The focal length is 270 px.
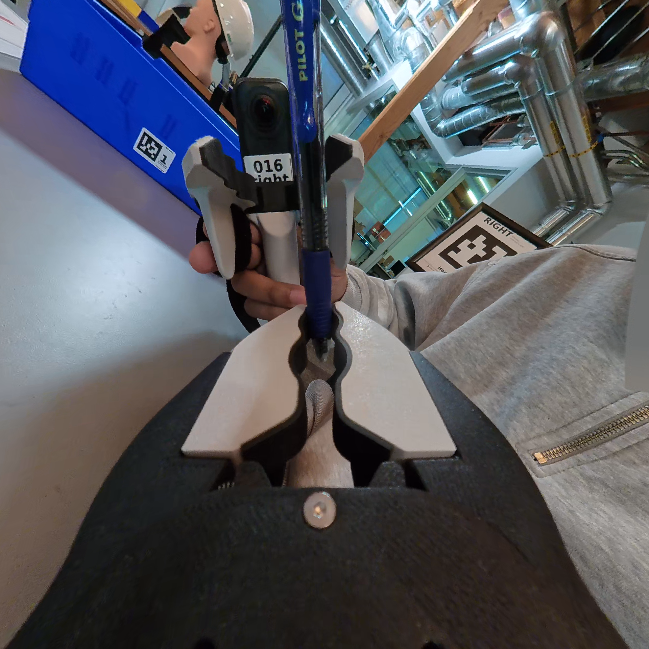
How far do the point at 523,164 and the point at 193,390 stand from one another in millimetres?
3718

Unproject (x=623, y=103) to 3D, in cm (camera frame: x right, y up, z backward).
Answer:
(229.9, 170.3, -209.6)

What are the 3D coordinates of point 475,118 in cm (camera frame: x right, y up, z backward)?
(167.2, 228.4, -302.3)

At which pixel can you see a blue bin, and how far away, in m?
(88, 81), 0.292 m

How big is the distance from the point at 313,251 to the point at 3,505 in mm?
133

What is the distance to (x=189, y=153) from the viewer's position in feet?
0.326

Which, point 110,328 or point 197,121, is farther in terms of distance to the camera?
point 197,121

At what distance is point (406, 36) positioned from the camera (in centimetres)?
302.0

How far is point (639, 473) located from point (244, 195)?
11.25 inches

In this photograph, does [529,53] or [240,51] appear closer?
[240,51]

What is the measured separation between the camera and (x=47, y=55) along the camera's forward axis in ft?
0.916

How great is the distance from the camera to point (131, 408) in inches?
5.48

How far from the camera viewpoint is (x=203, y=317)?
0.763 feet

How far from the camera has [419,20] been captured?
9.605ft

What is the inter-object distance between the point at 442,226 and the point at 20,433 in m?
5.096

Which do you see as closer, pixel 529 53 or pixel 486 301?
pixel 486 301

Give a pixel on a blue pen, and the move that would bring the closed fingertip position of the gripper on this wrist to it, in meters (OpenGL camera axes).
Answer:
(314, 210), offset (-0.002, 0.029, 0.052)

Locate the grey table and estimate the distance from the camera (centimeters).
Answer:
(69, 298), 15.6 centimeters

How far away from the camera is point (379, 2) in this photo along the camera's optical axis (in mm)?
3202

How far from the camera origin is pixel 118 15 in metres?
2.539
